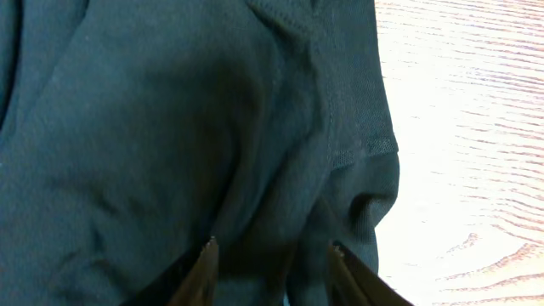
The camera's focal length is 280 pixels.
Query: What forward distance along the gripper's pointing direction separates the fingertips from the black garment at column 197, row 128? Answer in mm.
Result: Looks like 62 millimetres.
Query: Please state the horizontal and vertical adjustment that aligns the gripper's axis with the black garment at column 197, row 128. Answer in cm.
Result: You'd move 3.8 centimetres left and 2.1 centimetres up.
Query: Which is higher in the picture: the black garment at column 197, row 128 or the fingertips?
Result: In the picture, the black garment at column 197, row 128 appears higher than the fingertips.
